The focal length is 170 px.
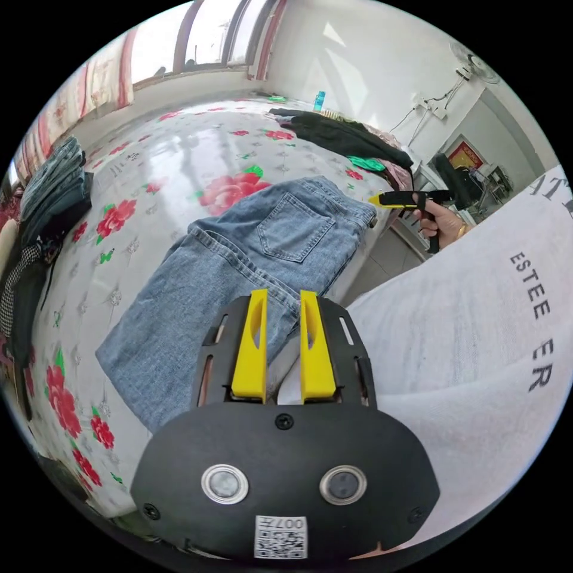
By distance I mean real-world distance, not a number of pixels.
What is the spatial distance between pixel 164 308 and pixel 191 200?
0.967 feet

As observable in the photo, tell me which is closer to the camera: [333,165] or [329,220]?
[329,220]

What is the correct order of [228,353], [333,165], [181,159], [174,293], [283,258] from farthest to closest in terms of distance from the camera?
[333,165], [181,159], [283,258], [174,293], [228,353]

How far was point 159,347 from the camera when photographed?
21.7 centimetres

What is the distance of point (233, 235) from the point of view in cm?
31.4

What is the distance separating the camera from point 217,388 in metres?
0.060

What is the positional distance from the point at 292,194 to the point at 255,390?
42.2 centimetres

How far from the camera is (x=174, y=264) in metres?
0.264

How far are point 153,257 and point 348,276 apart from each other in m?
0.433

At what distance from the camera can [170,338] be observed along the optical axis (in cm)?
22.8

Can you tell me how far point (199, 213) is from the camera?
0.343 m

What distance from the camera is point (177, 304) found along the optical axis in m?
0.250

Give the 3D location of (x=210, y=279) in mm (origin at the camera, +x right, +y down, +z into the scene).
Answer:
(-136, -20, 275)

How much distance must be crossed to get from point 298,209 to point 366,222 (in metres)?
0.180

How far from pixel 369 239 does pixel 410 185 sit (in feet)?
2.025

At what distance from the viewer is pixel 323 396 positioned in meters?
0.062

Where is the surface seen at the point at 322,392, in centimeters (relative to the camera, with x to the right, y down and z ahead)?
(1.4, 4.2, 6.1)

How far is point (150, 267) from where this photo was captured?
0.898 feet

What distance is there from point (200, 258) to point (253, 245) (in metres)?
0.107

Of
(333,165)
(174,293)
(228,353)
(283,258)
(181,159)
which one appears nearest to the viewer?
(228,353)

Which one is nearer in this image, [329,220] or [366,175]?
[329,220]

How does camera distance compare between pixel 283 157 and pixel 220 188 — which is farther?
pixel 283 157

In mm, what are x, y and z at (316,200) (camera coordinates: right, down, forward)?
(66, -219, 372)
